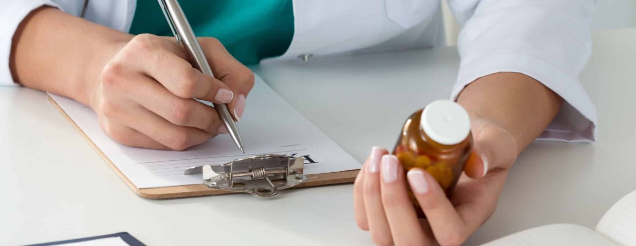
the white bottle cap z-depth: 0.597 metres.
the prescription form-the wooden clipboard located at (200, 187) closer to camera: The wooden clipboard.
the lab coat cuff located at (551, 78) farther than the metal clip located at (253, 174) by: 0.125 metres.
